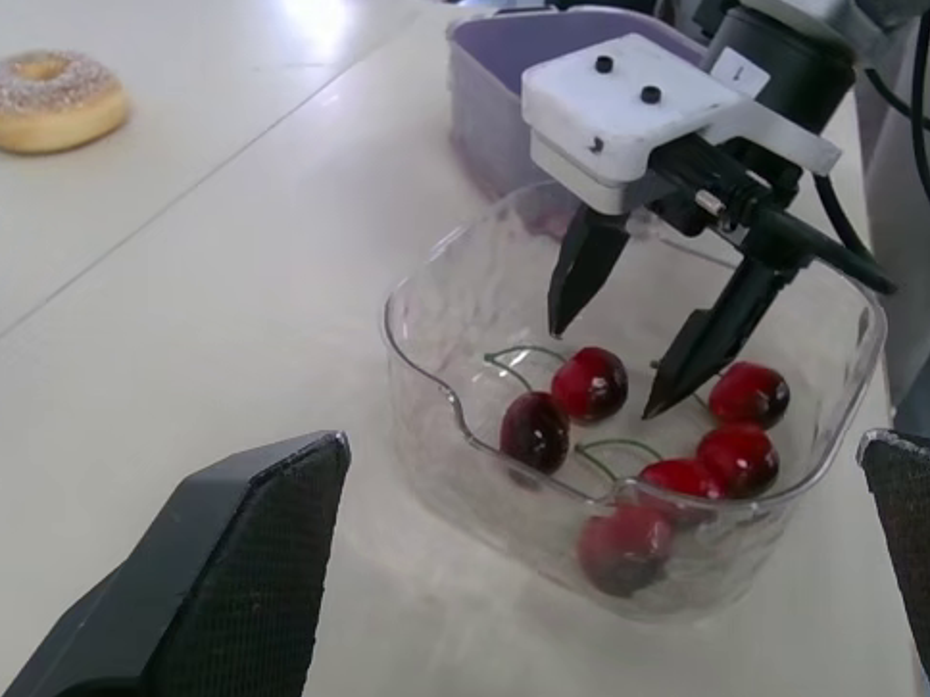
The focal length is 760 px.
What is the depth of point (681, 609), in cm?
25.9
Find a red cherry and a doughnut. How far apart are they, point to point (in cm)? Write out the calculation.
Red cherry: at (588, 388), depth ≈ 30.7 cm
Doughnut: at (43, 100), depth ≈ 42.9 cm
Offset across the image ≈ 34.8 cm
Depth offset = 42.9 − 30.7 = 12.2 cm
Distance = √(offset across the image² + depth offset²) = √(34.8² + 12.2²) = 36.9 cm
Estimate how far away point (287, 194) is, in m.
0.432
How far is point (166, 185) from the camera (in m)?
0.430
